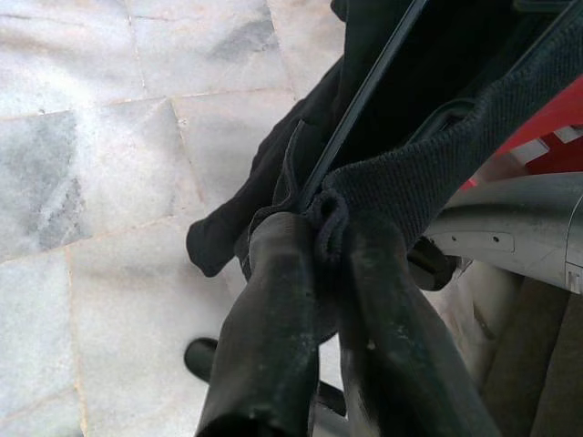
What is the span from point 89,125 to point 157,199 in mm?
190

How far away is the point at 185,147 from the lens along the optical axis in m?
0.73

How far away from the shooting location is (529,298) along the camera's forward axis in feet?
2.97

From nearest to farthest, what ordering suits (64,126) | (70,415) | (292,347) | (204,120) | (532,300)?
1. (292,347)
2. (70,415)
3. (64,126)
4. (204,120)
5. (532,300)

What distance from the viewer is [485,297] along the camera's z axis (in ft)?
3.02

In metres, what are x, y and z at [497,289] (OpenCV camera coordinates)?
(0.522, 0.177, 0.937)

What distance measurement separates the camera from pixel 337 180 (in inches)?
3.73

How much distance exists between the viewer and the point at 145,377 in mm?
610

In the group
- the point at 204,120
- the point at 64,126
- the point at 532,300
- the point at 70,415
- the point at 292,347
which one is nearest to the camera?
the point at 292,347

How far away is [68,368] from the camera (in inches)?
22.84

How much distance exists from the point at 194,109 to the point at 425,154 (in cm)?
74.1

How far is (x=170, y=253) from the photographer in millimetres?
673

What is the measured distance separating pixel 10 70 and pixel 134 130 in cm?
23.5

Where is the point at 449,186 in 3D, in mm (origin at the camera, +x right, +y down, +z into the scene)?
(41, -9, 96)

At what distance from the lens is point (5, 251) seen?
58.5 cm

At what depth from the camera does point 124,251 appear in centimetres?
64.6

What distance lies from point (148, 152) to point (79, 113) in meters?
0.14

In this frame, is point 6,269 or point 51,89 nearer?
point 6,269

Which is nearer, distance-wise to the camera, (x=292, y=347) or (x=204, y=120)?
(x=292, y=347)

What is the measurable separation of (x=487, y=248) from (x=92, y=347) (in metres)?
0.60

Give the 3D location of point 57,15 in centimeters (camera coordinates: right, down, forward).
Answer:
(-46.7, -40.4, 70.9)

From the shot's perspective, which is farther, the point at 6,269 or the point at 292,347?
the point at 6,269

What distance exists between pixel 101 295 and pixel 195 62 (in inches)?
20.07
